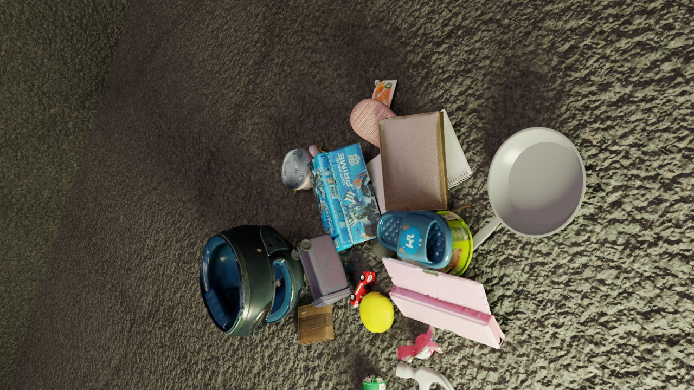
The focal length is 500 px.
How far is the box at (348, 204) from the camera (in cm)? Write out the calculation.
Opposite edges: (331, 150), (358, 243)
Actual size ≈ 23.9 cm
Size in the image = sqrt((358 - 331)^2 + (243 - 150)^2) = 97 px
Depth = focal length * actual size / size in the image = 500 * 23.9 / 97 = 123.2 cm
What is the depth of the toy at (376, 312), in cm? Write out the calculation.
Opposite edges: (376, 291), (376, 332)
Actual size ≈ 9.5 cm
Size in the image = 332 - 291 = 41 px
Depth = focal length * actual size / size in the image = 500 * 9.5 / 41 = 115.9 cm
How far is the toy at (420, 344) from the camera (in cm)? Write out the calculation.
Opposite edges: (396, 356), (434, 340)
Actual size ≈ 8.7 cm
Size in the image = sqrt((434 - 396)^2 + (356 - 340)^2) = 41 px
Depth = focal length * actual size / size in the image = 500 * 8.7 / 41 = 106.1 cm
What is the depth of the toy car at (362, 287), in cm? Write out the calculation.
Opposite edges: (372, 271), (353, 307)
Actual size ≈ 9.6 cm
Size in the image = sqrt((372 - 353)^2 + (307 - 271)^2) = 41 px
Depth = focal length * actual size / size in the image = 500 * 9.6 / 41 = 117.1 cm
